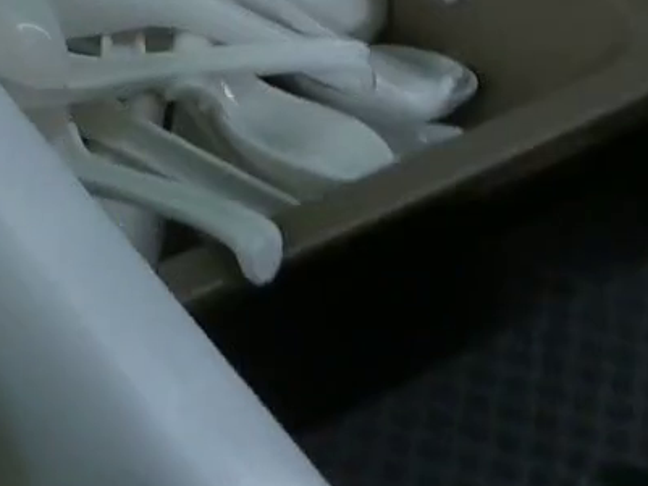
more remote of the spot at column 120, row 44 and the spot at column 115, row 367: The spot at column 120, row 44.
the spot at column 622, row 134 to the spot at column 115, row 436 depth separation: 21.8 centimetres.
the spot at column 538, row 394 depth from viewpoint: 47.9 centimetres.
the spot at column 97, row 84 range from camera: 48.3 centimetres.
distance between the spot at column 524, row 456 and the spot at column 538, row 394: 2.2 centimetres.
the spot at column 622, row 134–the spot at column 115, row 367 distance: 28.2 centimetres.
